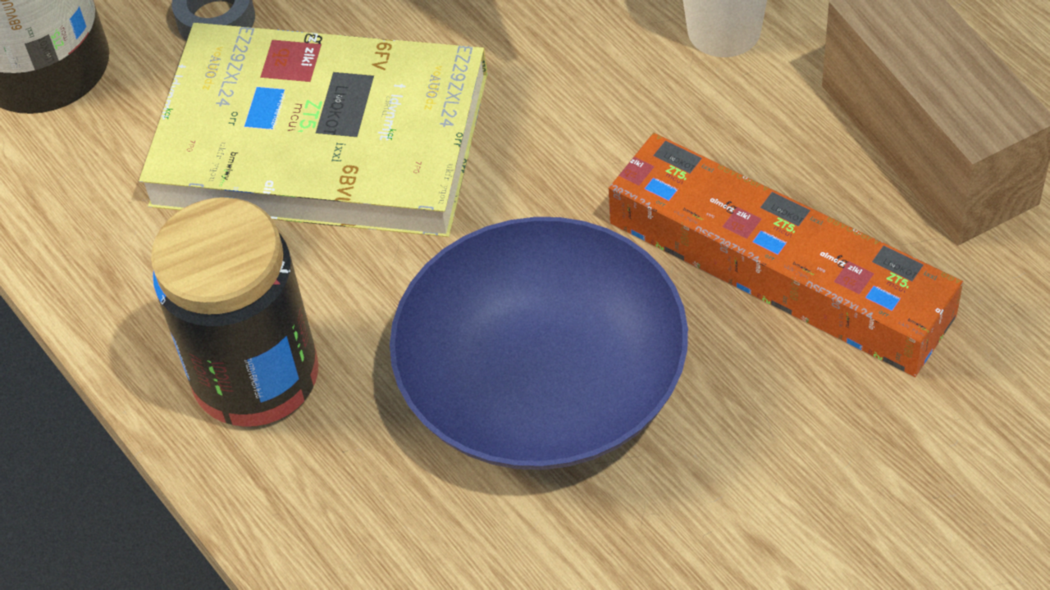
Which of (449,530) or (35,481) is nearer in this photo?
(449,530)

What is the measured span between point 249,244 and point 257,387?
0.091 m

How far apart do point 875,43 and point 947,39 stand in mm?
41

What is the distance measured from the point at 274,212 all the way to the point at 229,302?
0.188 meters

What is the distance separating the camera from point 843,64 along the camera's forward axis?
1.249m

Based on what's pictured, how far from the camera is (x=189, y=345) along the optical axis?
1112 millimetres

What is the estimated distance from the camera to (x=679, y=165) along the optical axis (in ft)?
3.993

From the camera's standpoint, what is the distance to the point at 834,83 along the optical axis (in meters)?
1.273

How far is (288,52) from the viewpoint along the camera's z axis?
130.1 cm

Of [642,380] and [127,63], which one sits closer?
[642,380]

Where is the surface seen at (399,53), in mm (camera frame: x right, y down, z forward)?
(-78, -151, 1295)

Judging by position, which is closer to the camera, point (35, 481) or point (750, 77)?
point (750, 77)

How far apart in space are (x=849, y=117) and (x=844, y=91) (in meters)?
0.019

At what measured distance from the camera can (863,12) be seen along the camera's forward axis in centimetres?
122.2

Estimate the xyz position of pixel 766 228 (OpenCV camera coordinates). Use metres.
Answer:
(0.138, -0.038, 1.187)

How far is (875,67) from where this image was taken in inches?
47.66

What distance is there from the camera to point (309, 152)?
49.38 inches
